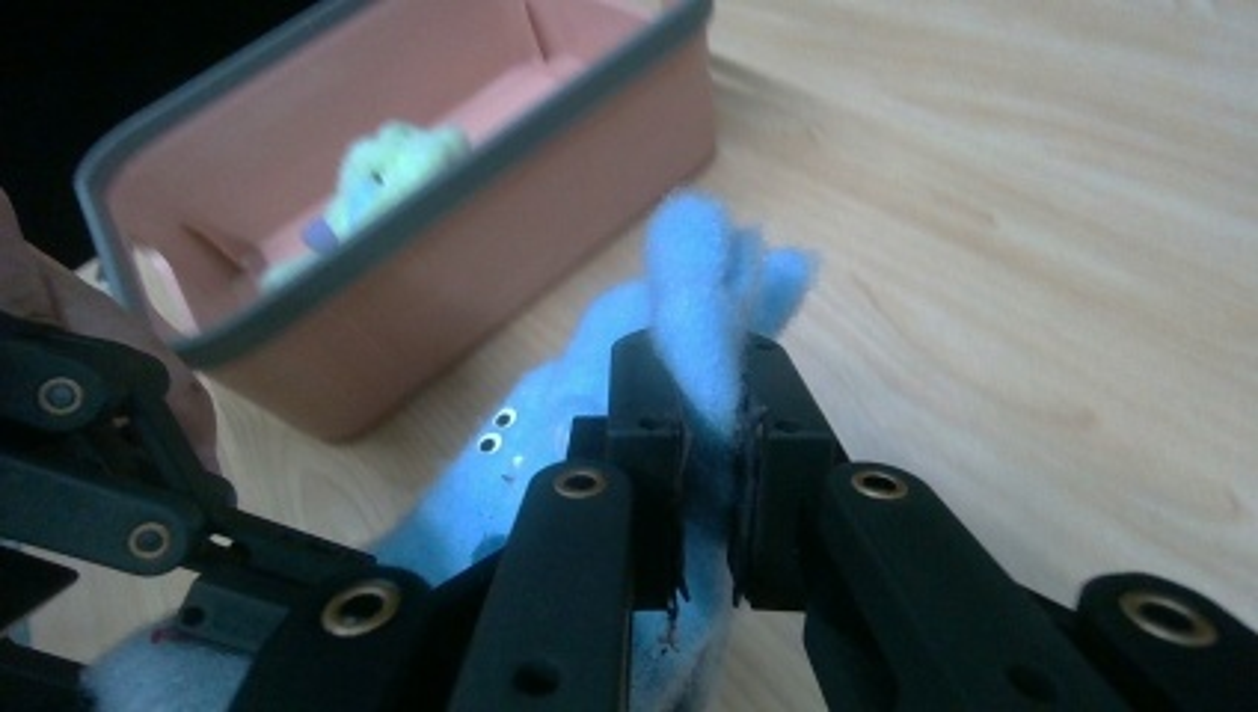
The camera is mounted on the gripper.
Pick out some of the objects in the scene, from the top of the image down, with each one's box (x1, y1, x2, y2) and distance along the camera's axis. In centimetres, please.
- pink plastic bin: [77, 0, 715, 439]; 24.3 cm
- light green plush toy: [261, 122, 472, 291]; 30.9 cm

